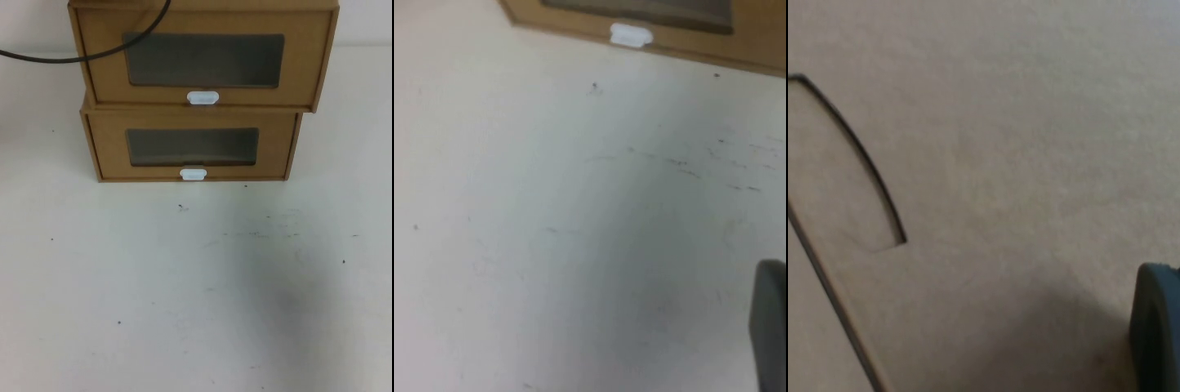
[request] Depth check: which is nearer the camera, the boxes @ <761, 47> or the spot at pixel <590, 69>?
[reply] The boxes @ <761, 47>.
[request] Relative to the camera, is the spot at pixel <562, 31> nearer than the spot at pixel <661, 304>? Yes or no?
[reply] No.
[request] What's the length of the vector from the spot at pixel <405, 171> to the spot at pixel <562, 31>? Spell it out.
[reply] Twenty-one centimetres.
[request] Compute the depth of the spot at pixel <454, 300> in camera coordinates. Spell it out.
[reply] Thirty-eight centimetres.
